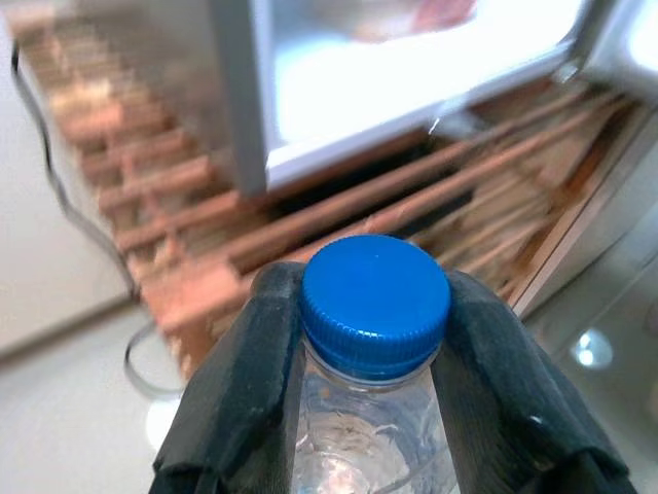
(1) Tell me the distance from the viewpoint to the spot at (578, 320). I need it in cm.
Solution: ~92.3 centimeters
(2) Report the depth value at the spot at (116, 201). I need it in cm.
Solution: ~29.4 centimeters
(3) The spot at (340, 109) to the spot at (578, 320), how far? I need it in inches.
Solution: ~33.7 inches
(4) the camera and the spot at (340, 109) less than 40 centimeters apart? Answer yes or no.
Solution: yes
